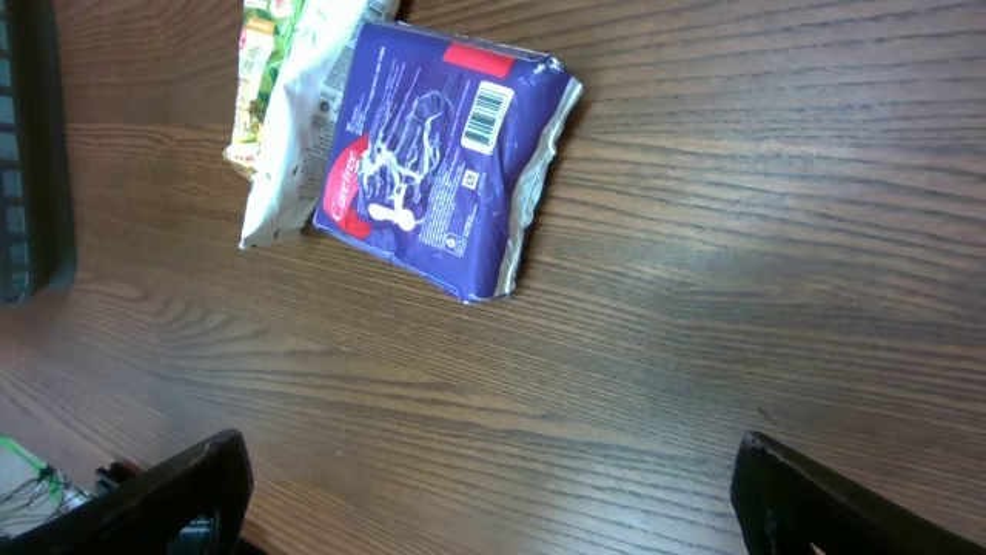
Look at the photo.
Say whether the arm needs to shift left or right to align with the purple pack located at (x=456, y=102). Left
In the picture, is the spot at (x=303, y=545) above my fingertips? No
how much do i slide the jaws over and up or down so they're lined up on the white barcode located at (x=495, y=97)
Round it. 0 cm right, 5 cm up
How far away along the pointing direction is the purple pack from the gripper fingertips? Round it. Approx. 19 cm
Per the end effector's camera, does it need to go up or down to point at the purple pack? Up
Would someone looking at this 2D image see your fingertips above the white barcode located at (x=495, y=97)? No
